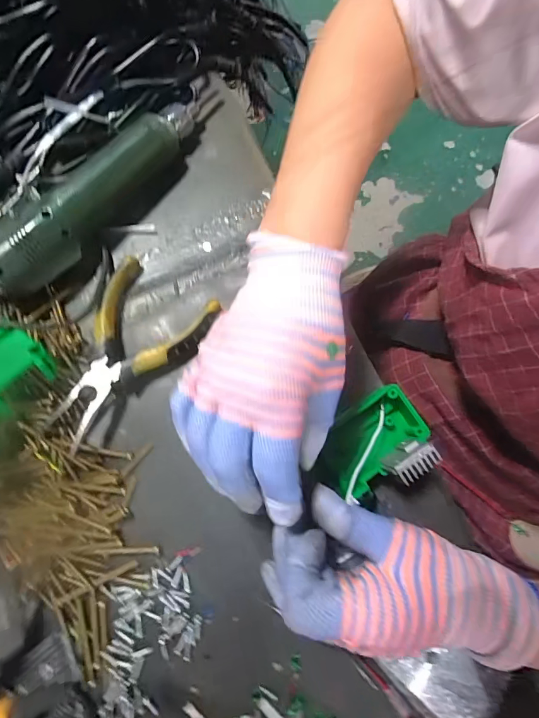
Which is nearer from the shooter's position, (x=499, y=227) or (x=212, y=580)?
(x=499, y=227)

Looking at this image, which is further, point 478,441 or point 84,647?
point 478,441

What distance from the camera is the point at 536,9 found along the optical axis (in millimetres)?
176

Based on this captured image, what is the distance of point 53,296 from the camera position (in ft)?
1.04

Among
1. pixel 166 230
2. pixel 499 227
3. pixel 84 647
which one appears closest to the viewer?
pixel 499 227

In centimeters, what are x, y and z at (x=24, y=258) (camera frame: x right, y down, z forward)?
(-17.8, -7.3, 28.4)

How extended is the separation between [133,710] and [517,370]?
33.9 centimetres

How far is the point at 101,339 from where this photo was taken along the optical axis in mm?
298

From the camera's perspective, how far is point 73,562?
0.912ft

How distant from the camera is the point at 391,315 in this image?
40.9 cm

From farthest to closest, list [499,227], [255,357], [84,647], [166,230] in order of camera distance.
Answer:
[166,230], [84,647], [499,227], [255,357]

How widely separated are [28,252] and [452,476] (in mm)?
423

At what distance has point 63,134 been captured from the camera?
32.8 cm

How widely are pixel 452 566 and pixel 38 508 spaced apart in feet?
0.88

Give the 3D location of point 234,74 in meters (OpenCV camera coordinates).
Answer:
(-0.035, -0.287, 0.395)

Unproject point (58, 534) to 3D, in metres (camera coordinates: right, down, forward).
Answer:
(-0.148, 0.123, 0.274)

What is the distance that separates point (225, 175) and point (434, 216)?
3.301 ft

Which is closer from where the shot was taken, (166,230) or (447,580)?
(447,580)

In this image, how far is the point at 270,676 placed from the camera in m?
0.27

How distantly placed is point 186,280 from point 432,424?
10.25 inches

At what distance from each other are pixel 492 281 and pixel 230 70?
1.090 ft

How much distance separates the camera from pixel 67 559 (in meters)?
0.28

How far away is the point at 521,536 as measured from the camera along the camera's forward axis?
15.83 inches
